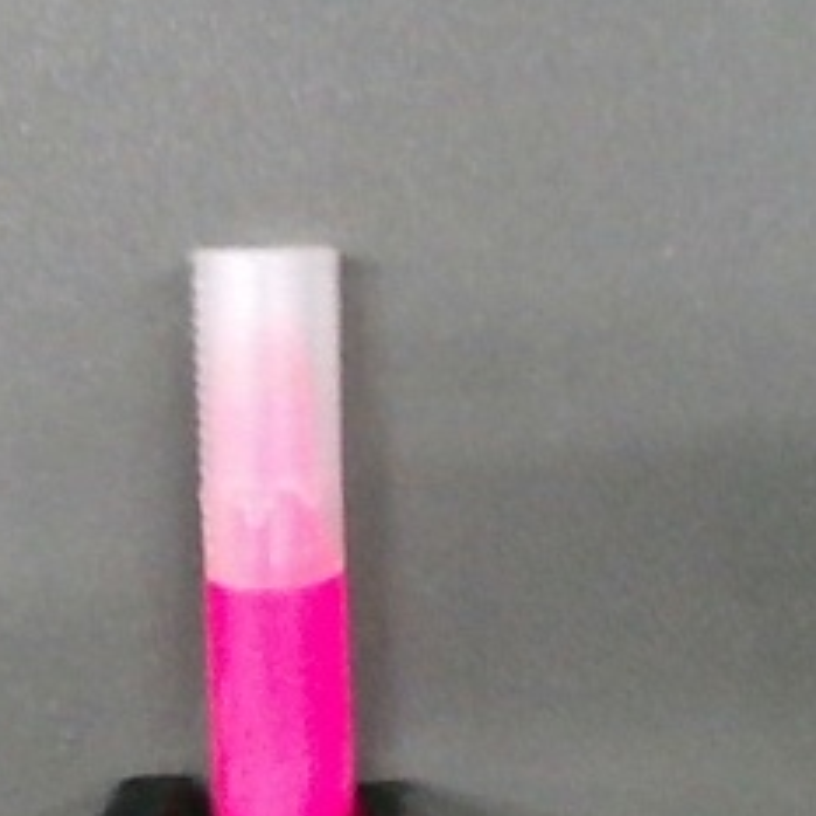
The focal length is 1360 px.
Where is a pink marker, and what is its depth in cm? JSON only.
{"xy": [271, 499], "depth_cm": 14.1}
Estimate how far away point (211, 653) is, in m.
0.145
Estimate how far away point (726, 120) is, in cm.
14.4
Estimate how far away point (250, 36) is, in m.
0.145
